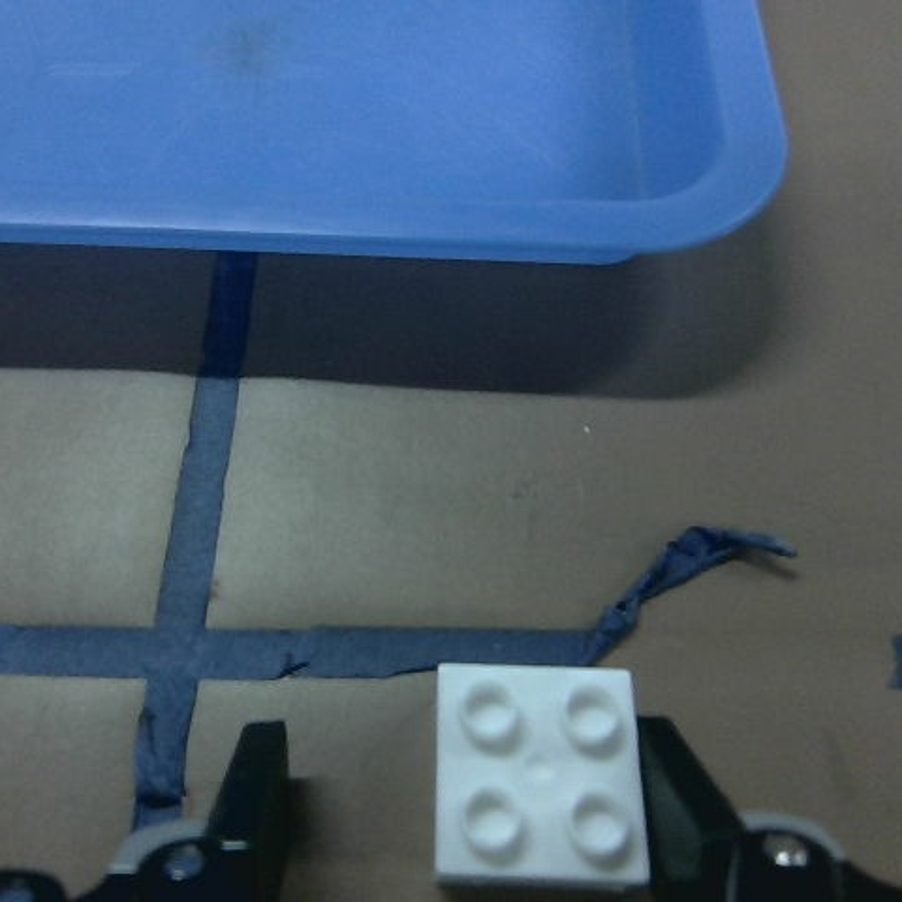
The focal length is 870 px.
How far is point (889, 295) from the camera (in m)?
0.208
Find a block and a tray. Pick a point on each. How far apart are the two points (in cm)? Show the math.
Block: at (538, 750), depth ≈ 13.7 cm
Tray: at (470, 130), depth ≈ 24.0 cm
Gap in the image plane ≈ 13.5 cm
Depth gap = 24.0 − 13.7 = 10.3 cm
Distance = √(gap in the image plane² + depth gap²) = √(13.5² + 10.3²) = 17.0 cm
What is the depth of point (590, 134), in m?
0.237
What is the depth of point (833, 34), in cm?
26.0
